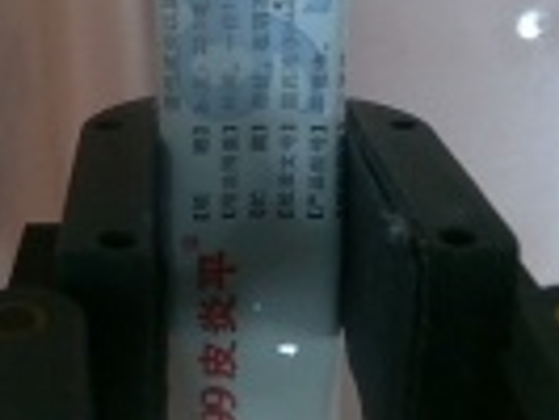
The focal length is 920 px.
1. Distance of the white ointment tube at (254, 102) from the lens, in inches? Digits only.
3.6
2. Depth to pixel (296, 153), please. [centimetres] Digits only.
9.4
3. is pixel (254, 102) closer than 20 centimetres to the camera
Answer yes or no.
Yes
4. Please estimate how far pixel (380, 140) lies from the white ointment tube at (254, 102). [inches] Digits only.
0.6
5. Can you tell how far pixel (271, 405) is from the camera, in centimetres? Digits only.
10.4
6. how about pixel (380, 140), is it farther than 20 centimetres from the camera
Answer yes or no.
No
